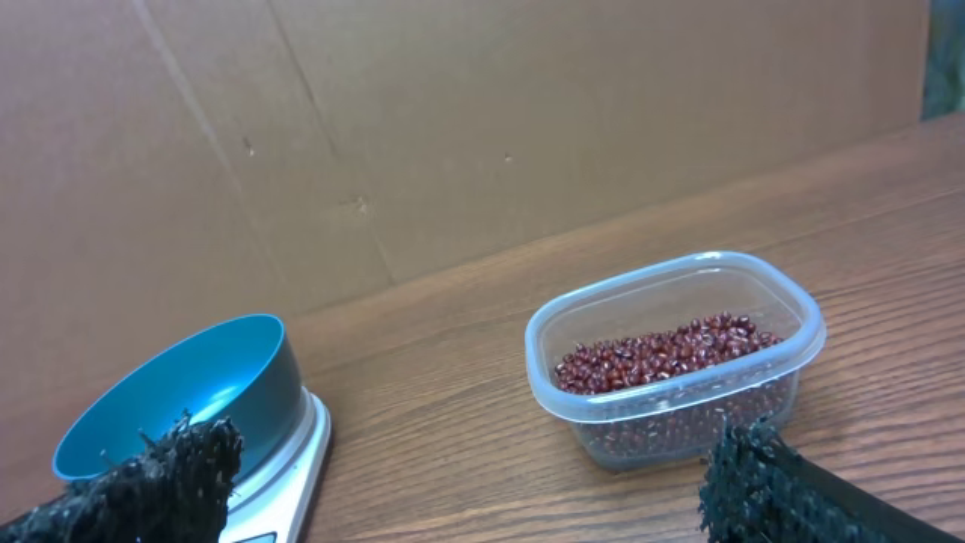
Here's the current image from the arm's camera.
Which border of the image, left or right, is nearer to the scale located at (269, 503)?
Left.
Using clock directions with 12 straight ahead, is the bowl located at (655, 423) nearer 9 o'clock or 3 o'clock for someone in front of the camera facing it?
9 o'clock.
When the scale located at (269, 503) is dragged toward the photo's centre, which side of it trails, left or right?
Left.
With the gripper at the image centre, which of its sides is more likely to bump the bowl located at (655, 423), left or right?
Right.
